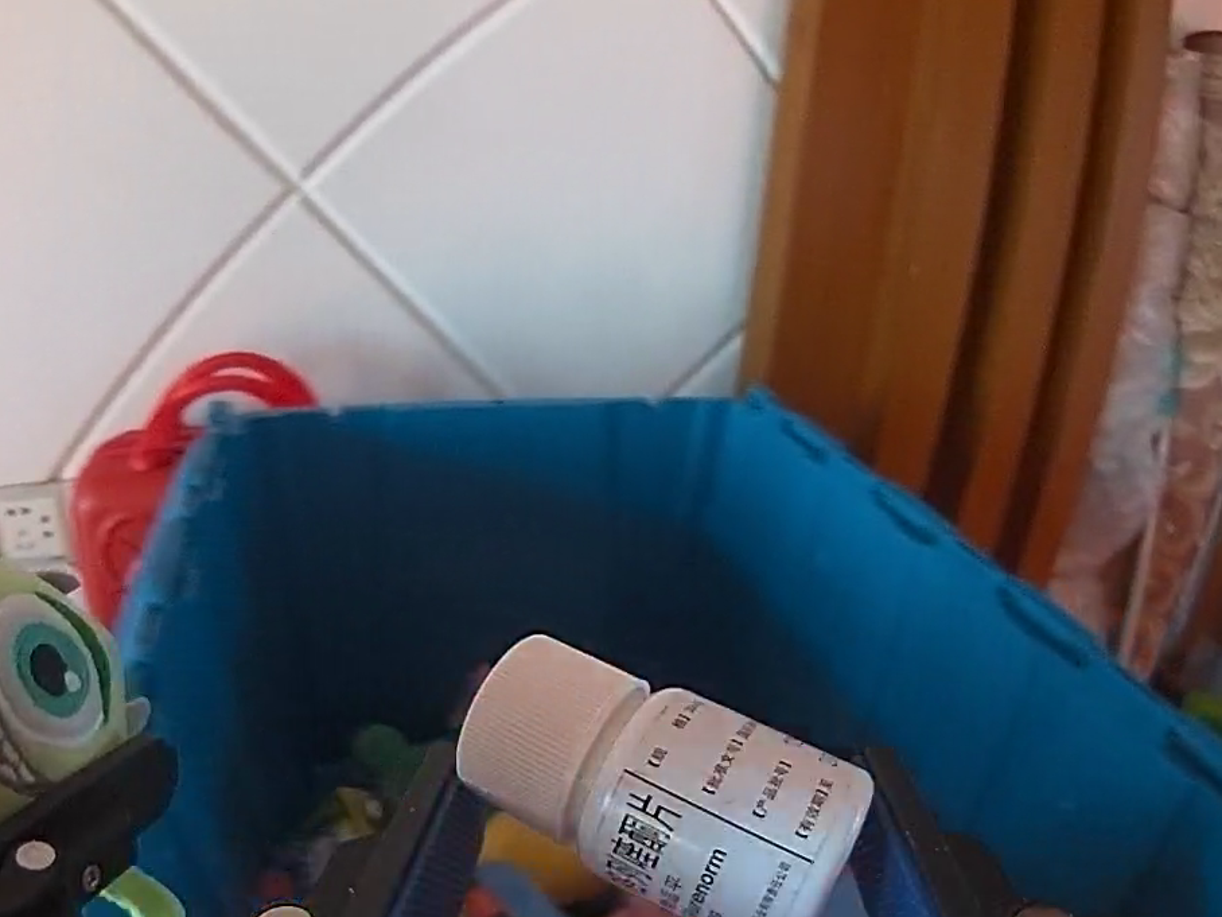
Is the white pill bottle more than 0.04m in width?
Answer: no
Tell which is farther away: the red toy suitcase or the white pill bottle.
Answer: the red toy suitcase
